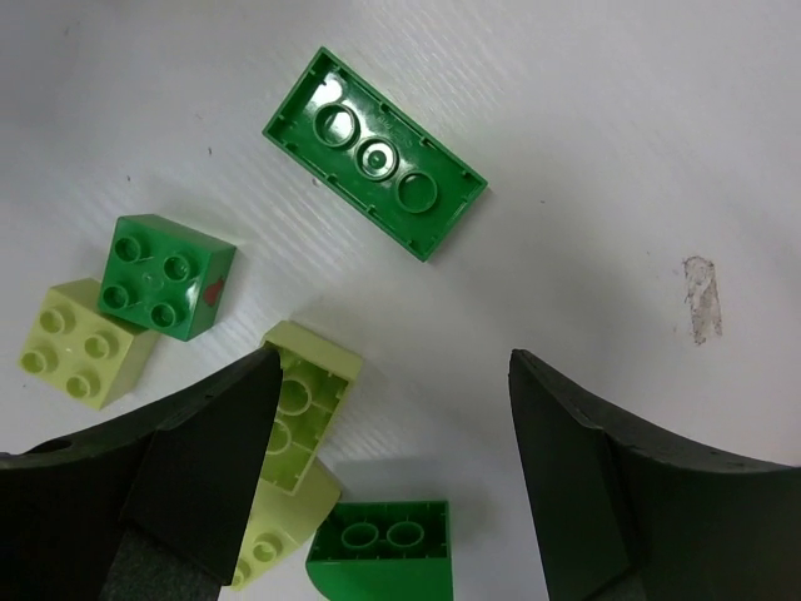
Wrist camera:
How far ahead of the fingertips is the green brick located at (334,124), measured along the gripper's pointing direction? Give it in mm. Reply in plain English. 56mm more.
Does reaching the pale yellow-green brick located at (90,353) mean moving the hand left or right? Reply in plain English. Going by the photo, left.
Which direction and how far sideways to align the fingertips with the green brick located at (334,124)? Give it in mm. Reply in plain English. Looks like 18mm left.
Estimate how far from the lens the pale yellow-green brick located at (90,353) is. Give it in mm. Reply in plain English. Estimated at 156mm.
